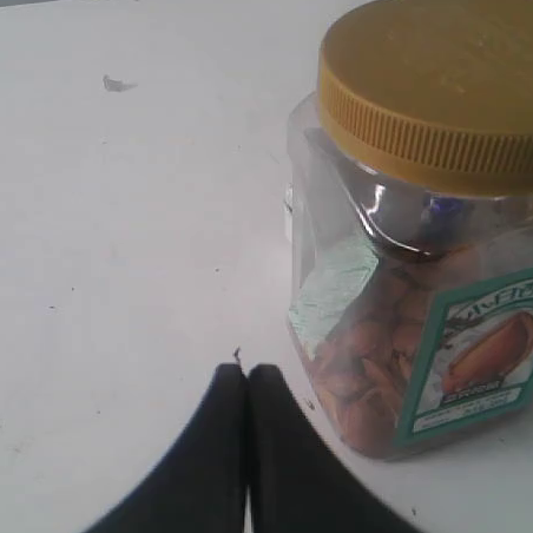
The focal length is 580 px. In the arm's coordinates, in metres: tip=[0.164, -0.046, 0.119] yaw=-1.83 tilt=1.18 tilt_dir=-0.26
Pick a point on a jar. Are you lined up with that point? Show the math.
Jar: at (455, 138)
Spot straight below the gripper: below the image
Error right in the image ≈ 0.049 m
Error up in the image ≈ 0.052 m
Image right, in the arm's axes = (cos(yaw), sin(yaw)) = (cos(-1.83), sin(-1.83)) = (-0.256, -0.967)
Image up, in the arm's axes = (-sin(yaw), cos(yaw)) = (0.967, -0.256)
Move = error right × image right + error up × image up = 0.049 × (-0.256, -0.967) + 0.052 × (0.967, -0.256) = (0.038, -0.061) m
Goal = tip + move = (0.164, -0.046) + (0.038, -0.061) = (0.202, -0.107) m
Length of the move = √(0.038² + (-0.061)²) = 0.072 m
Lined up (within 0.02 m)? 0.072 ≥ 0.02, so no
